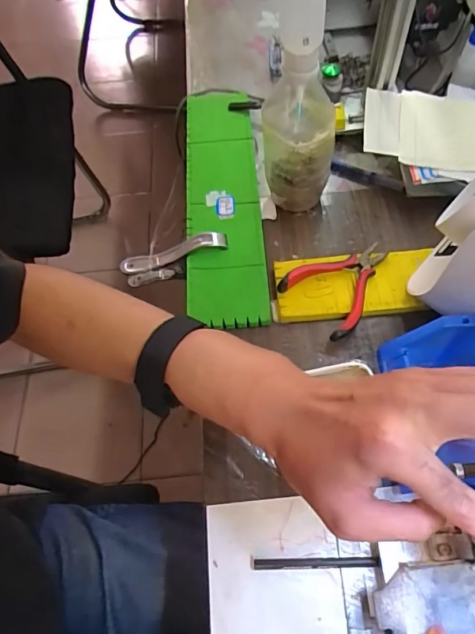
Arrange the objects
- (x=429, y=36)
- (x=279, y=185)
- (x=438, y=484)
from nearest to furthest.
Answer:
(x=438, y=484) → (x=279, y=185) → (x=429, y=36)

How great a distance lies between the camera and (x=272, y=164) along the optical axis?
1.575 feet

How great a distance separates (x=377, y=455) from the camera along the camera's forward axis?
186mm

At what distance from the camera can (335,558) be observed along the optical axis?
0.32m

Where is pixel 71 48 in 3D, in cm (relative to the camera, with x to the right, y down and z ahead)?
(-87.0, -141.5, 244.2)

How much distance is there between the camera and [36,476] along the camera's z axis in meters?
0.52

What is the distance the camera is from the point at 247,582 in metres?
0.32

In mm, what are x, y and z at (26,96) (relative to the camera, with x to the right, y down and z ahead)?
(-502, -525, 1105)

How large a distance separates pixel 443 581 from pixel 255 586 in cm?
13.4

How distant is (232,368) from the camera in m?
0.26

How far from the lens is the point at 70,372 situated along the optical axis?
47.96 inches

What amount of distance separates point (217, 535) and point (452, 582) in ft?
0.57

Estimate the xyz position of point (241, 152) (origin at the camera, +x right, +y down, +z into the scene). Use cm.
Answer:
(0.6, -20.6, 55.8)

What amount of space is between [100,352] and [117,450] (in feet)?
3.17

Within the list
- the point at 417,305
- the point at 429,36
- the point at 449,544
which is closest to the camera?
the point at 449,544

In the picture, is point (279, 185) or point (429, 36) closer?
point (279, 185)

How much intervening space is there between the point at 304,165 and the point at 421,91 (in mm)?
196

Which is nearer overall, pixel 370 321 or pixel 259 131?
pixel 370 321

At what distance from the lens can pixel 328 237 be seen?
48.9cm

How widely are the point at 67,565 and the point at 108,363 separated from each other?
0.26 m

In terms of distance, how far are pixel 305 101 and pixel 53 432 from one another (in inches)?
42.40

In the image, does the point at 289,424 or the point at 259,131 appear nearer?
the point at 289,424

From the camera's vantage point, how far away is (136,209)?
1.64 meters
